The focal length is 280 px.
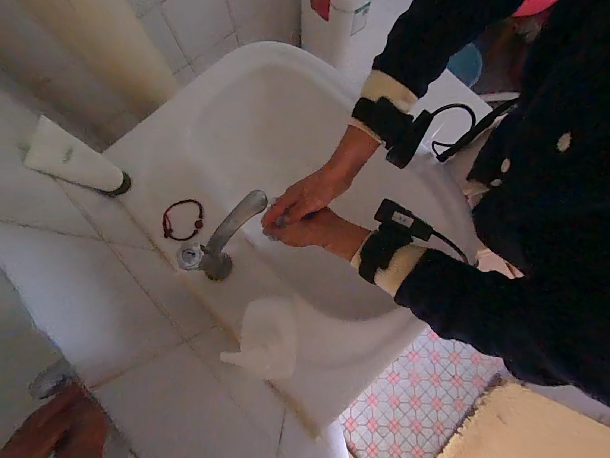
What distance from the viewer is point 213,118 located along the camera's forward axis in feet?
1.663

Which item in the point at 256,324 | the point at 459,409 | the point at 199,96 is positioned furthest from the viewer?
the point at 459,409

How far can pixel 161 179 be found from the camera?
0.510 m

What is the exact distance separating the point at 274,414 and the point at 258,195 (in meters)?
0.288

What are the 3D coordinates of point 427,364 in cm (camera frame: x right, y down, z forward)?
(49.4, 54.7, 112.2)

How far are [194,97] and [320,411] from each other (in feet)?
1.754

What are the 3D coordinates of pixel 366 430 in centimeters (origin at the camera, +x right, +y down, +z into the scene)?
(23.9, 78.2, 107.9)

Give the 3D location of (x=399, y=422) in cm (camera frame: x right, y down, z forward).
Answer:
(36.6, 74.9, 107.7)

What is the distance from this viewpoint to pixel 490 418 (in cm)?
95.0

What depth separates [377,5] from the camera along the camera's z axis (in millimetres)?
628

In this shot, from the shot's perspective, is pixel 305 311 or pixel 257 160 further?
pixel 257 160

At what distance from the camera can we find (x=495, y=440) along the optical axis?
34.78 inches

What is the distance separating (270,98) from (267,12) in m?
0.390

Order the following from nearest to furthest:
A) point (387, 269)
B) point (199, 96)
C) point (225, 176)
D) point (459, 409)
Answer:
point (387, 269)
point (199, 96)
point (225, 176)
point (459, 409)

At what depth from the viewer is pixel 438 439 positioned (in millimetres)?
1052

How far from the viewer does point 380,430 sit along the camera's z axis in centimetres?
107.5

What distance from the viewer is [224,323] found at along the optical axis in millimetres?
410

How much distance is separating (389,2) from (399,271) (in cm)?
64.3

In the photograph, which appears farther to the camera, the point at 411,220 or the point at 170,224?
the point at 170,224

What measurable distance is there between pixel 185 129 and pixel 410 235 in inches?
16.64

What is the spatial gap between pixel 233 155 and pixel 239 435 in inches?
17.53

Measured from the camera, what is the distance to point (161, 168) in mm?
507

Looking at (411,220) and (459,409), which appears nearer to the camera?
(411,220)
